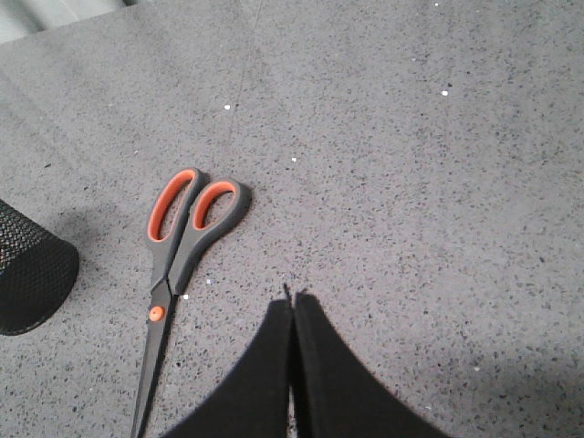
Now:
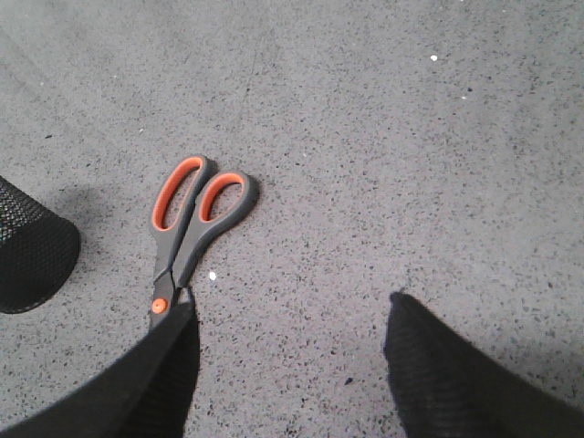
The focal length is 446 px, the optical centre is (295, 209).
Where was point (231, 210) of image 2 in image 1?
[224, 216]
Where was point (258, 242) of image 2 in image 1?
[252, 245]
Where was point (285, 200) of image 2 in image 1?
[276, 203]
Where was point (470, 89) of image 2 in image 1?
[450, 85]
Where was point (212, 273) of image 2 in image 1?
[208, 278]
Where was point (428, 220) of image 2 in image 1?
[417, 209]
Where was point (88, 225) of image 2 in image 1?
[87, 244]
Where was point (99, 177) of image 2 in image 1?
[97, 198]
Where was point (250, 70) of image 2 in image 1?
[238, 87]
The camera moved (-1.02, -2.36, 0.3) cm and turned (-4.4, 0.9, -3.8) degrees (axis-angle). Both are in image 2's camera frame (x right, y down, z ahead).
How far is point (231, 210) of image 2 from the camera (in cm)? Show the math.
Same point in image 1: (224, 216)
Lens distortion: small
With the camera's turn undone = (224, 216) rotated by (4.4, -0.9, 3.8) degrees = (217, 177)
Parallax in y = 177 - 210 = -33 px
Pixels from centre = 177 - 209 = -32 px
Depth = (focal length × move down - pixels from centre × move ahead) / parallax = (446 × (-2.36) - (-32) × 0.3) / (-33) = (-1052.56 - (-9.6)) / (-33) = -1042.96 / (-33) = 31.6 cm
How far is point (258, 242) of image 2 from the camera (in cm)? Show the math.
Same point in image 1: (252, 245)
Lens distortion: small
With the camera's turn undone = (252, 245) rotated by (4.4, -0.9, 3.8) degrees = (244, 208)
Parallax in y = 208 - 242 = -34 px
Pixels from centre = 208 - 209 = -1 px
Depth = (focal length × move down - pixels from centre × move ahead) / parallax = (446 × (-2.36) - (-1) × 0.3) / (-34) = (-1052.56 - (-0.3)) / (-34) = -1052.26 / (-34) = 30.9 cm
